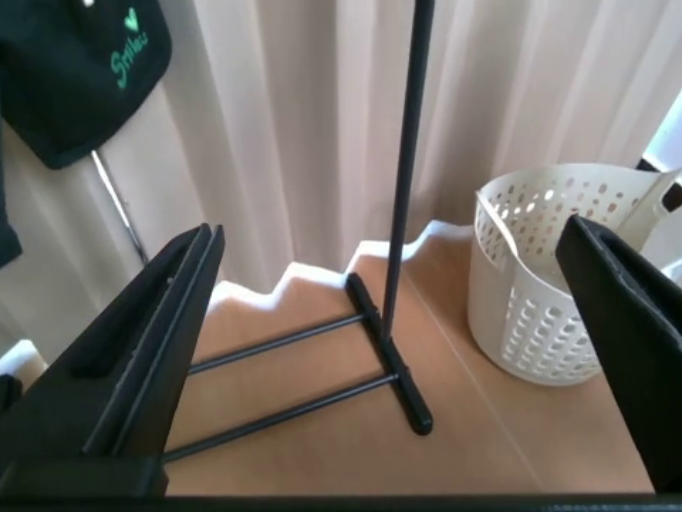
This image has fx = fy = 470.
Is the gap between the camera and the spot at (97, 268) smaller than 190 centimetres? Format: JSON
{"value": true}
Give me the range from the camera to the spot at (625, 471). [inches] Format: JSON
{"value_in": 32.6}
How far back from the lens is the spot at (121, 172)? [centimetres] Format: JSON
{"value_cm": 73.3}
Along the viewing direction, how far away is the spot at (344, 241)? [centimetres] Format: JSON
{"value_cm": 109.5}
